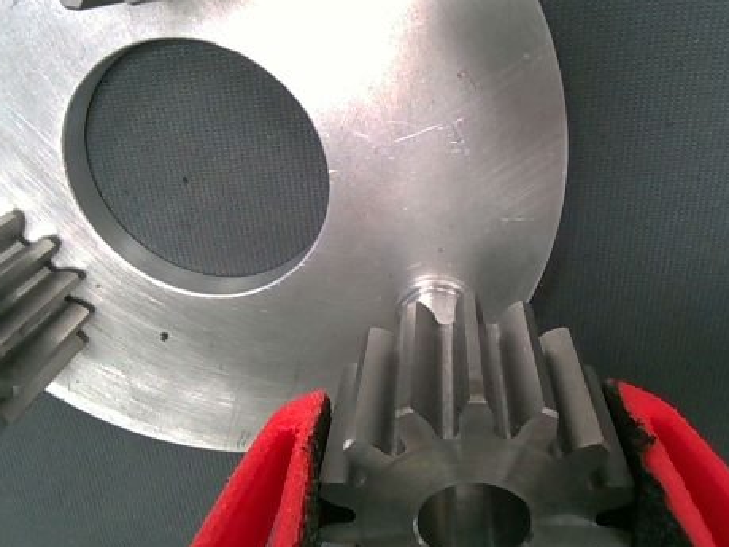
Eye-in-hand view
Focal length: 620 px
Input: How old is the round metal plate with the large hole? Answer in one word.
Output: Unknown
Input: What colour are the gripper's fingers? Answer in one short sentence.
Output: The gripper's fingers are red with black inner pads.
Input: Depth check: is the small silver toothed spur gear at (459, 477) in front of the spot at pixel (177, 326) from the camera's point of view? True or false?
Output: True
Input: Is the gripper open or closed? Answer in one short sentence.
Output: The gripper is partly open, with a toothed metal gear between its fingers.
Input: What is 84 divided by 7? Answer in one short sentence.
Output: 84 divided by 7 is 12.
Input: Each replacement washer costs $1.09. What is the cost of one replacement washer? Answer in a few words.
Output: $1.09 each
